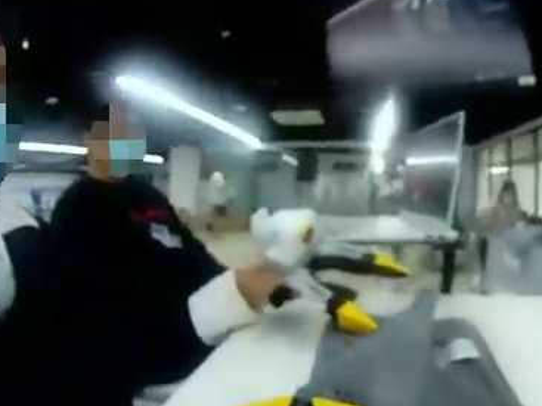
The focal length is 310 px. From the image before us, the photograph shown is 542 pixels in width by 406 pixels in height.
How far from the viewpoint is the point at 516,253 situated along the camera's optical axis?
5.889 feet

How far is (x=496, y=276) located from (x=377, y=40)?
228.8cm

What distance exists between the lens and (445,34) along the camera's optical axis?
0.53 meters

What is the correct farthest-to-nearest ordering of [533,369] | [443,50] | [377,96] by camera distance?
[377,96] → [443,50] → [533,369]

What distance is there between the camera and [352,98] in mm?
834

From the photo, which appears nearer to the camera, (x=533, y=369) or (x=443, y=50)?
(x=533, y=369)

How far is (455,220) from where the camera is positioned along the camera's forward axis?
0.53 meters

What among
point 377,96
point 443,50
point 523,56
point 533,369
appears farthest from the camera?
point 377,96

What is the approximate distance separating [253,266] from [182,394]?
0.715 ft

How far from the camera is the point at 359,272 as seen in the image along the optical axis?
0.40 meters

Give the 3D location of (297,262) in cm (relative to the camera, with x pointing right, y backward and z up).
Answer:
(3.3, -38.2, -7.3)

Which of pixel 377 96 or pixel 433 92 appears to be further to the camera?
pixel 377 96

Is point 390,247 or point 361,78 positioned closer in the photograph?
point 390,247

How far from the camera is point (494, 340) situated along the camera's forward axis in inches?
13.20

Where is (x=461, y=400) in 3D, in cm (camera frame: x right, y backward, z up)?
(16.7, -19.5, -16.8)

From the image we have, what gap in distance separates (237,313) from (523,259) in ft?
7.47

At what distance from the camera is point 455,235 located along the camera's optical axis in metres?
0.52

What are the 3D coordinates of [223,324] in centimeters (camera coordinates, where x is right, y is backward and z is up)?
(-7.2, -43.4, -17.6)

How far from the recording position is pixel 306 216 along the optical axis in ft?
1.25

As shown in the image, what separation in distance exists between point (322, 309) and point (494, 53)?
592 mm

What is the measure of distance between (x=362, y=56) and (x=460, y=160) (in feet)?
1.42

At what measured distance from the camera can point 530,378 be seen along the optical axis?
222mm

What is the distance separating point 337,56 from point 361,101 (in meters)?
0.18
